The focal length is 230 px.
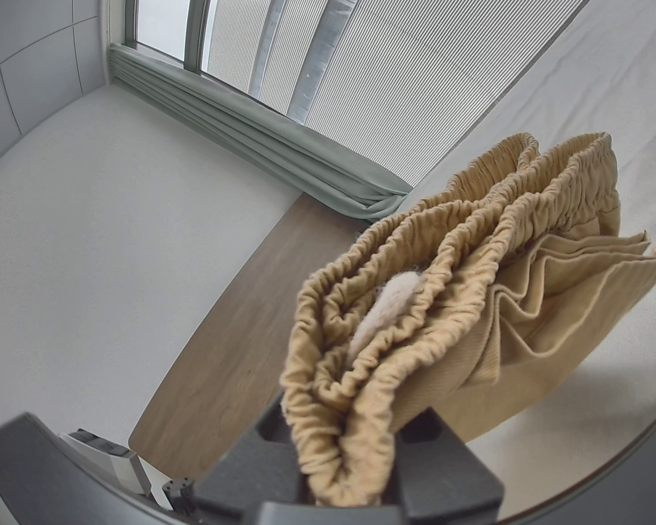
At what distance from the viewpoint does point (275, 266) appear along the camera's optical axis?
1.06 meters

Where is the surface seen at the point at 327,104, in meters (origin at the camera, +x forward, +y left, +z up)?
(1.006, 0.016, 0.788)

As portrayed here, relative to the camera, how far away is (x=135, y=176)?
1041 millimetres

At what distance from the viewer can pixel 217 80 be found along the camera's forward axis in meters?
1.11

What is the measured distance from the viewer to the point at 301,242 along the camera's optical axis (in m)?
1.15

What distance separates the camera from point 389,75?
0.79m

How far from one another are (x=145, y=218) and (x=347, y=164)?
1056 millimetres

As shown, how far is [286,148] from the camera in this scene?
3.688ft

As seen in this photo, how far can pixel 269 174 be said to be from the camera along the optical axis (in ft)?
4.38

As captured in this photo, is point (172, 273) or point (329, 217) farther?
point (329, 217)

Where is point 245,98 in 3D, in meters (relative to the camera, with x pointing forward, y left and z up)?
(1.044, 0.467, 0.871)

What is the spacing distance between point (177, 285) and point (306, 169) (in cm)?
83.2

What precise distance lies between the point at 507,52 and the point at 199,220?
5.145ft

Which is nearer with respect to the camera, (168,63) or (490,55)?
(490,55)

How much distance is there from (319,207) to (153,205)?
2.942 feet

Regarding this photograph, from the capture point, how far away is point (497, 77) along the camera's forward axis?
60.5cm

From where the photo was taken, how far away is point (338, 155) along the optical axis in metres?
1.09

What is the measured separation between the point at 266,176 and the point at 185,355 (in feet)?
3.38

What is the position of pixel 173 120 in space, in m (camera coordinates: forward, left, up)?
(1.294, 1.124, 0.964)

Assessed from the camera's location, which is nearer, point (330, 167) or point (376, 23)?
point (376, 23)

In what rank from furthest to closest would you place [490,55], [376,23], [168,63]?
[168,63]
[376,23]
[490,55]

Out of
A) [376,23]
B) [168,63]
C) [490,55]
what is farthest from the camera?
[168,63]

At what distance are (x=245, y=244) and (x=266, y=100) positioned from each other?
0.82 m
